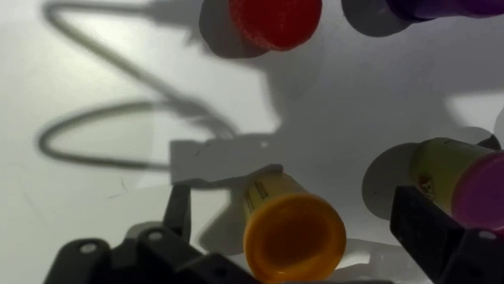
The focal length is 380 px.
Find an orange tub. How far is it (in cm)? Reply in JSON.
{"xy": [295, 240], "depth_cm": 18.8}
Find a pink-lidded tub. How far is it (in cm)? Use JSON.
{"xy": [498, 192], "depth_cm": 19.2}
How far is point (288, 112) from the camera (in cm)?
22.4
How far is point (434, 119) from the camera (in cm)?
23.4
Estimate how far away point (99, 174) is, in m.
0.223
